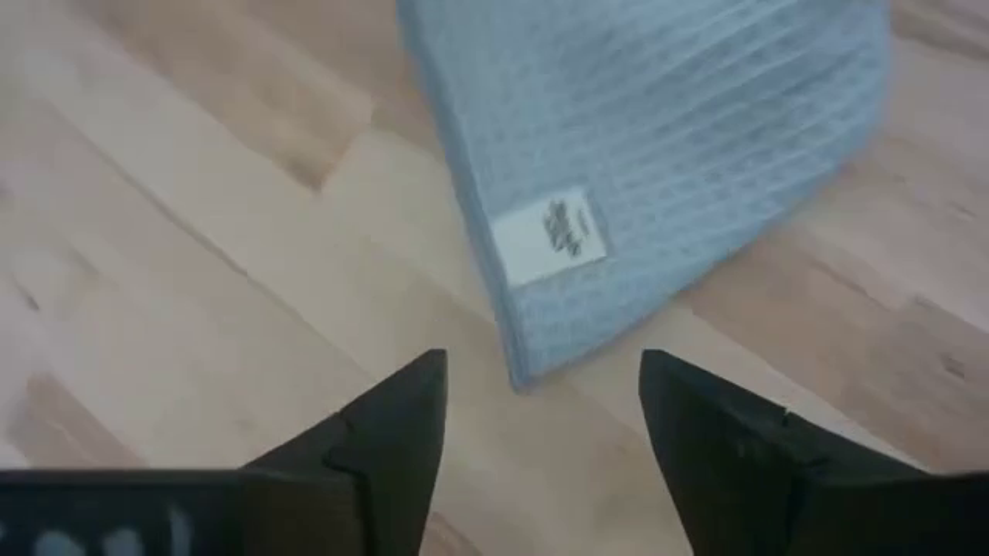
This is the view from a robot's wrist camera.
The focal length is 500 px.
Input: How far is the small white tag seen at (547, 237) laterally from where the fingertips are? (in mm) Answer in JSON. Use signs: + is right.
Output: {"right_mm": 8}
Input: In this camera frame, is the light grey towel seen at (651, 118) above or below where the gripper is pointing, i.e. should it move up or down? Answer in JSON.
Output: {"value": "up"}
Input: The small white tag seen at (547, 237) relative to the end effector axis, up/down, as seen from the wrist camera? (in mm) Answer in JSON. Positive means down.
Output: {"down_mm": -8}
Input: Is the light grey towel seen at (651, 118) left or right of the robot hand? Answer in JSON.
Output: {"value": "right"}
